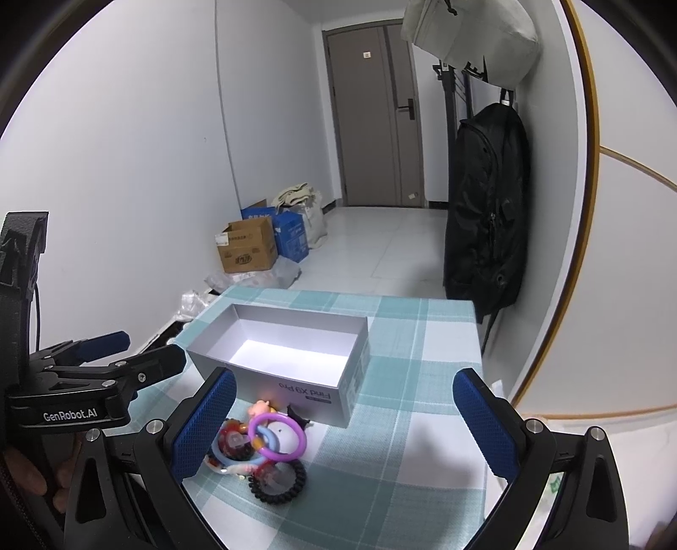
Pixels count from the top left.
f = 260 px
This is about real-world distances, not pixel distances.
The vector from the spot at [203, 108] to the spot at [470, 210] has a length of 1318mm.
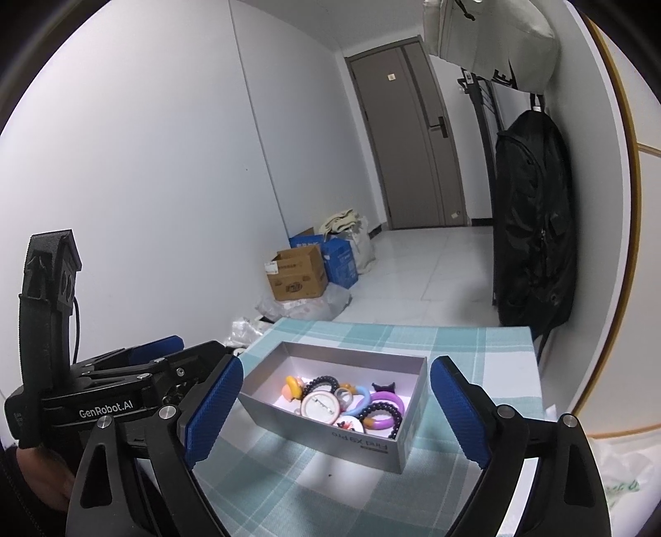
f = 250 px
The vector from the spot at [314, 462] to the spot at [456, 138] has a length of 2480mm.
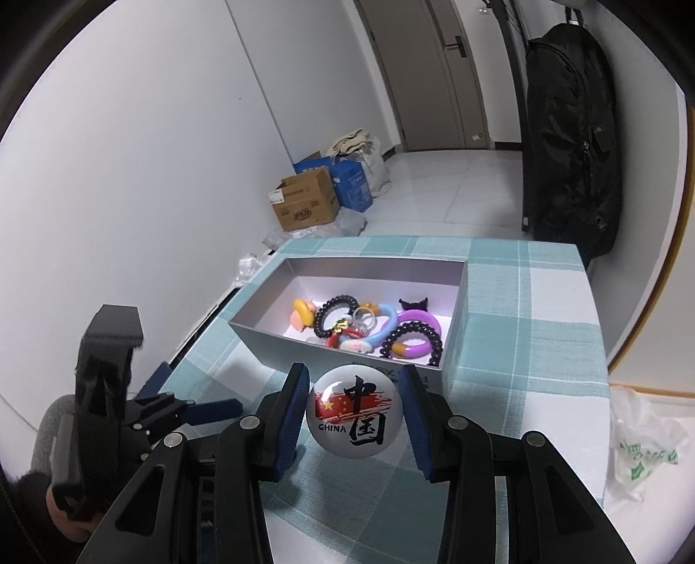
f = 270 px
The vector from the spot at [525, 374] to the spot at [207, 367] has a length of 316mm.
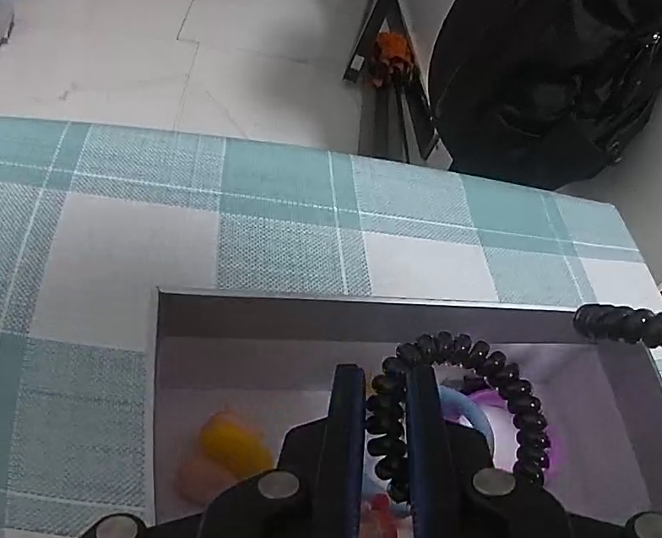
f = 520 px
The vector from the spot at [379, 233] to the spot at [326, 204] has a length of 30mm.
